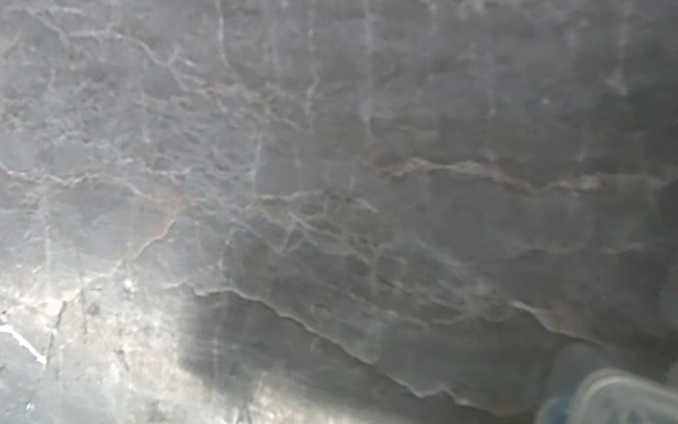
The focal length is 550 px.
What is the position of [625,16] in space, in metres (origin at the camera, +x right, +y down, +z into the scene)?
(0.049, -0.032, 0.104)

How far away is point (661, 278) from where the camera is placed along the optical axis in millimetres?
113

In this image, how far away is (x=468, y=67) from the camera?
0.349 ft

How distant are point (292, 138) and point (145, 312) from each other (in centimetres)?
4.8

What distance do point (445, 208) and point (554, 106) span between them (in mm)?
26

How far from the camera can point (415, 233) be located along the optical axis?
4.44 inches

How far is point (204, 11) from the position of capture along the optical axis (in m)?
0.10

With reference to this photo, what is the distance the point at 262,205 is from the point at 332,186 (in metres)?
0.01

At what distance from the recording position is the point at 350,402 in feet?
0.40

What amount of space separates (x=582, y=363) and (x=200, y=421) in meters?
0.08

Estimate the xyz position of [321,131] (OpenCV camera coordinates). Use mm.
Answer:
(-4, -15, 109)

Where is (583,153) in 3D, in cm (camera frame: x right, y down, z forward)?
(4.3, -1.1, 10.9)

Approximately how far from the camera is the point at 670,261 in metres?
0.11

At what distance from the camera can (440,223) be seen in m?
0.11

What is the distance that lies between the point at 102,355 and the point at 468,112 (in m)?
0.09

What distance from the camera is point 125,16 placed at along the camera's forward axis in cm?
10.5

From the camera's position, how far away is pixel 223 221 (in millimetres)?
113
